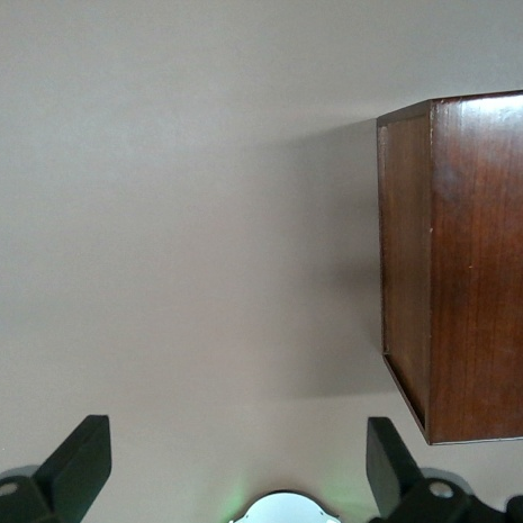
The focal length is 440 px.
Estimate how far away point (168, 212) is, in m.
0.61
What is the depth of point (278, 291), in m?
0.64
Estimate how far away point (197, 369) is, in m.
0.68
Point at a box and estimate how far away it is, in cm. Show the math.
Pixel: (514, 271)
Edges: (498, 94), (507, 438)
Span in pixels = sqrt((507 - 498)^2 + (438 - 94)^2) = 344 px
True span ≈ 33.9 cm
Distance from the camera = focal length * true span / span in pixels = 440 * 33.9 / 344 = 43.4 cm
